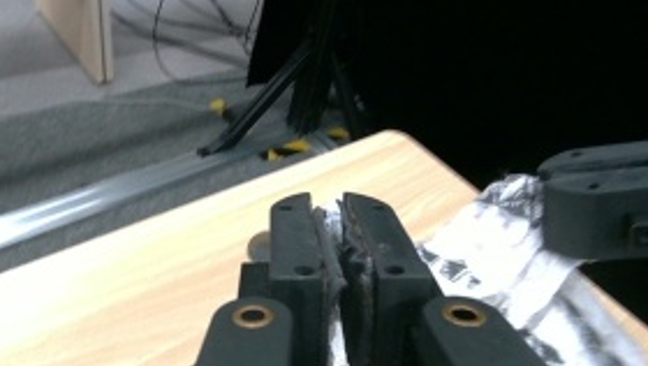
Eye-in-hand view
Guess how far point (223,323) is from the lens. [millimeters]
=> about 66 mm
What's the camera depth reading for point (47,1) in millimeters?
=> about 1660 mm
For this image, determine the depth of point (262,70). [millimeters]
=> about 1502 mm
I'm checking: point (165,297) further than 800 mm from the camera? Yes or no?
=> no
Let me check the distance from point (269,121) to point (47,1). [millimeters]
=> about 882 mm
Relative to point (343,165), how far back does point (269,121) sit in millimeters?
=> about 1053 mm
